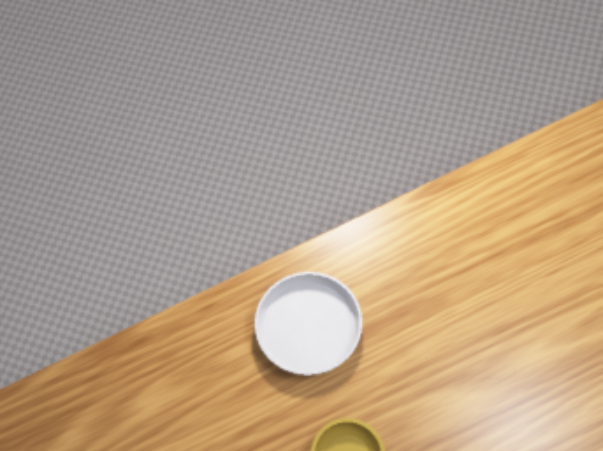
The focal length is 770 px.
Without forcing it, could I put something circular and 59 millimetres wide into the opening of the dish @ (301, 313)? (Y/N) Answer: Y
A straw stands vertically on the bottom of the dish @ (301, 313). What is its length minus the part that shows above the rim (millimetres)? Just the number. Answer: 21
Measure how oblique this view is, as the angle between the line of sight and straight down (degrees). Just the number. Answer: 25
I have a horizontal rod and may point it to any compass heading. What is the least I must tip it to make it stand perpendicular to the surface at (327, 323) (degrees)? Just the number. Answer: 90
